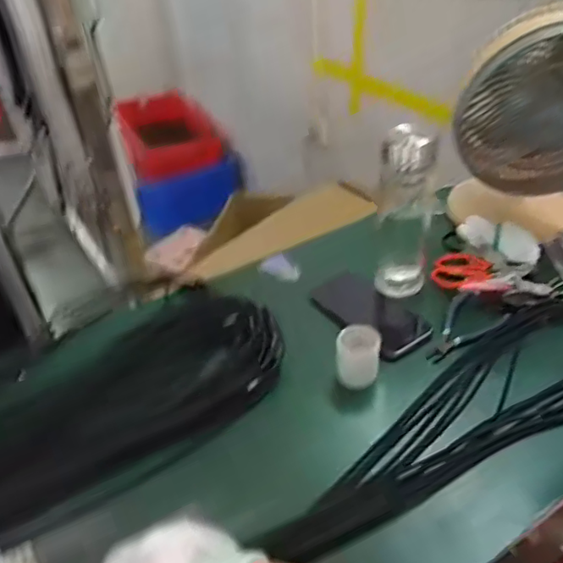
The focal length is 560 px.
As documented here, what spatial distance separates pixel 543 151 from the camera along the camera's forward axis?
0.715 meters

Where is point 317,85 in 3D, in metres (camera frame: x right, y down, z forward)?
(0.105, -0.569, 1.651)

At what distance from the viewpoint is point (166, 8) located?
2.208 m

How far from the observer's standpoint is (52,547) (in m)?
0.598

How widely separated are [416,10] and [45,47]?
76.2cm

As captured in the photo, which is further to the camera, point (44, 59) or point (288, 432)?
point (44, 59)

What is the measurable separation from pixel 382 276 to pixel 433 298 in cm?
7.4

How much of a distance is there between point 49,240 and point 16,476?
138.8 centimetres

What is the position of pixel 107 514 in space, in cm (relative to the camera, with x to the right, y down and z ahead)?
(-19.7, 26.4, 62.7)

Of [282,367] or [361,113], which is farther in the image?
[361,113]

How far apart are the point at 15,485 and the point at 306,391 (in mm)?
328

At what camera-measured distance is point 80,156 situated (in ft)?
3.618

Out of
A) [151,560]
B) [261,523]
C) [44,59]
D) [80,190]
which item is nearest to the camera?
[151,560]

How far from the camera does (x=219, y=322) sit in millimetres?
672

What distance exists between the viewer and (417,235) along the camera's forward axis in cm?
69.7

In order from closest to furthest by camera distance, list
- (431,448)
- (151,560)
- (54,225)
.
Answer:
(151,560)
(431,448)
(54,225)

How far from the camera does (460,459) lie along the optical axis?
1.700 feet

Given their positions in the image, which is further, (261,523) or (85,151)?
(85,151)

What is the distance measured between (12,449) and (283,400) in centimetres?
29.8

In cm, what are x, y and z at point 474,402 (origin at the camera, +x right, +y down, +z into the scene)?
(20.5, 12.9, 57.3)

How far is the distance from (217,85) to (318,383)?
1.664 meters

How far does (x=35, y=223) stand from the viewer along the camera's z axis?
184.7cm

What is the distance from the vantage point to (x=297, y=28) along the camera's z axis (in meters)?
1.597
